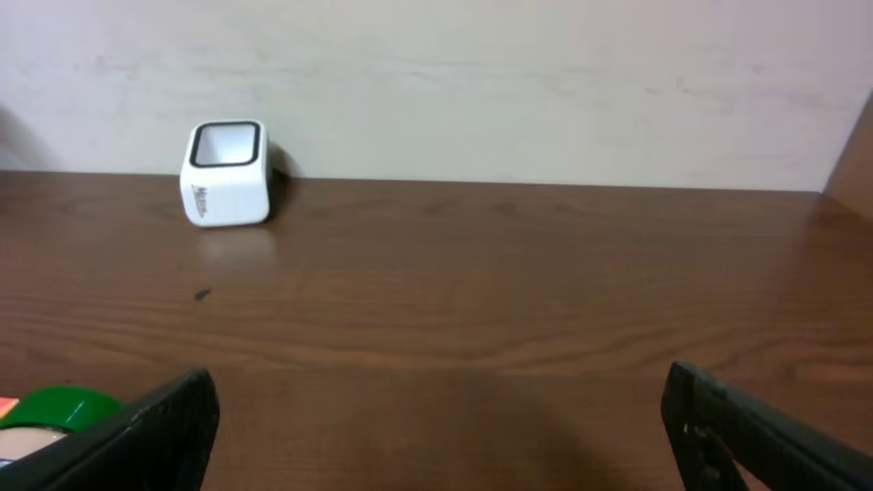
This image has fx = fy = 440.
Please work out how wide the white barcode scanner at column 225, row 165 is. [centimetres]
8.9
